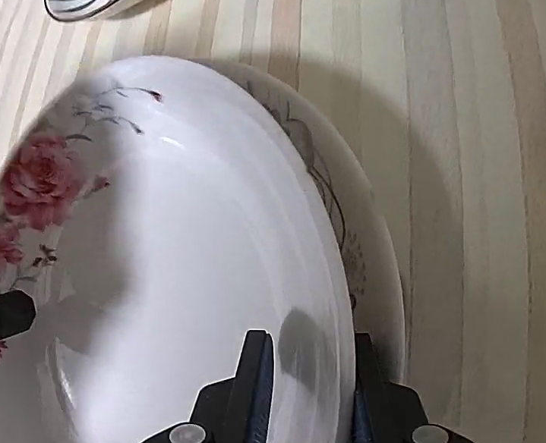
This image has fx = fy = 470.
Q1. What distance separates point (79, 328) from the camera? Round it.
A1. 7 inches.

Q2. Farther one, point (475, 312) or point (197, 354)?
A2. Point (197, 354).

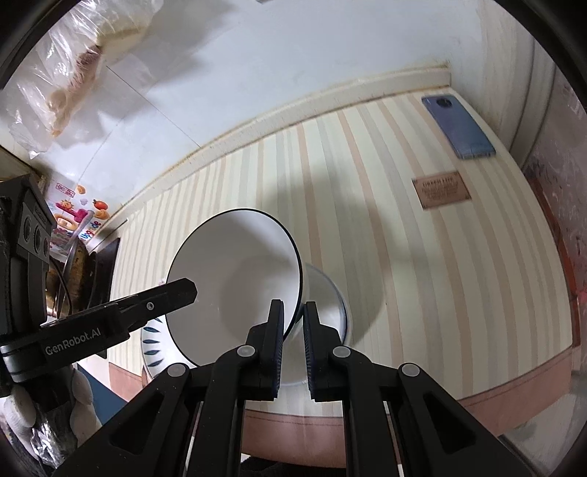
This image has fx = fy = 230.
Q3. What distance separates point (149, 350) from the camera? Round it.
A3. 12 inches.

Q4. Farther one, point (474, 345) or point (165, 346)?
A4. Point (165, 346).

